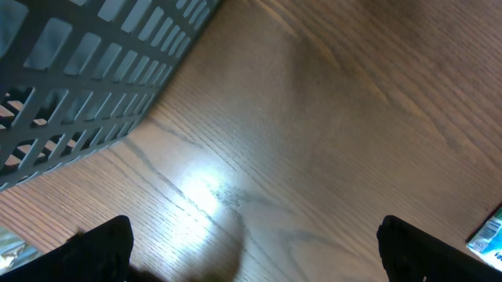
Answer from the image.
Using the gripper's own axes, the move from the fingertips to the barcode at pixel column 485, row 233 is 11.1 inches right, 6.4 inches down and 6.1 inches forward.
